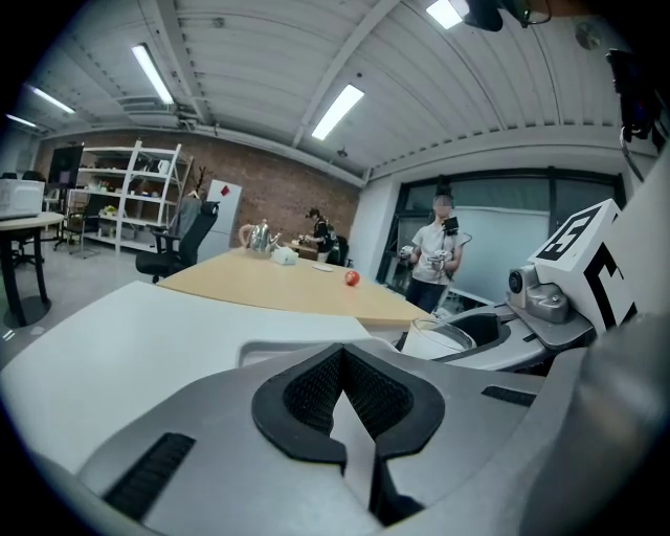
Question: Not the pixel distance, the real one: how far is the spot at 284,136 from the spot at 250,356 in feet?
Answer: approximately 12 feet

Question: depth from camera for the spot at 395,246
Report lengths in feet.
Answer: approximately 10 feet

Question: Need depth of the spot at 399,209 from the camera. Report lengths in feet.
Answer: approximately 10 feet

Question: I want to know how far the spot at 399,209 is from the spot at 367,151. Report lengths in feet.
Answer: approximately 4 feet

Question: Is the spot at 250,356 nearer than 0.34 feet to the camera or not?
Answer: no

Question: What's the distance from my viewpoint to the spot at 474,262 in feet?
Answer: approximately 6 feet

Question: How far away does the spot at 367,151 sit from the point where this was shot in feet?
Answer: approximately 9 feet

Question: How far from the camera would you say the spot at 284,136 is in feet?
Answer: approximately 8 feet

